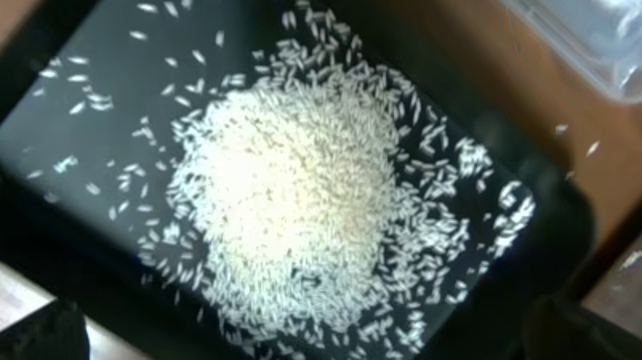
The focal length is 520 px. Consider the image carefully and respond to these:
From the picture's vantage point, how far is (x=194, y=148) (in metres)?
0.26

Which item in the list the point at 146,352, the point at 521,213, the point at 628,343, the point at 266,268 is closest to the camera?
the point at 628,343

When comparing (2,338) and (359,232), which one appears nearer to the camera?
(2,338)

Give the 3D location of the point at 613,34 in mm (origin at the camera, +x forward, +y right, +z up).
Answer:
(249, 141, 70)

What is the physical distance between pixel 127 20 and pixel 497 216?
8.76 inches

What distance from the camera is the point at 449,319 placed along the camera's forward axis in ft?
1.01

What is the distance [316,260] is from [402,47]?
0.12 meters

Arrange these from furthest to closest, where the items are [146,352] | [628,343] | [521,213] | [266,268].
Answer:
[521,213] > [266,268] > [146,352] > [628,343]

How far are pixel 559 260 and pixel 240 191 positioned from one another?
0.17 metres

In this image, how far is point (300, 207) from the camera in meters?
0.27

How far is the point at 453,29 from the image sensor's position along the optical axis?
0.27m

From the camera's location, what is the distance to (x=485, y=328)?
292mm

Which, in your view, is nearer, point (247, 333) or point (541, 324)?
point (541, 324)

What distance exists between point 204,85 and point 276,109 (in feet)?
0.12

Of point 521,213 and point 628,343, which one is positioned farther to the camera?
point 521,213

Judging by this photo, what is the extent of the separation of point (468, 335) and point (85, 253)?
0.21 m

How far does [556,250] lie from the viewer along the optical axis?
28.7cm

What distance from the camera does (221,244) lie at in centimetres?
27.1

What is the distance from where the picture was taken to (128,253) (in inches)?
10.38

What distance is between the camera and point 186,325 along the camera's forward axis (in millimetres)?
277

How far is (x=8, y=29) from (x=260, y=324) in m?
0.19

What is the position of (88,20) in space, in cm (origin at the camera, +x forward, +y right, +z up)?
(23.2, -10.8, 7.4)

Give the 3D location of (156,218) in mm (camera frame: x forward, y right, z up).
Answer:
(262, -83, -19)
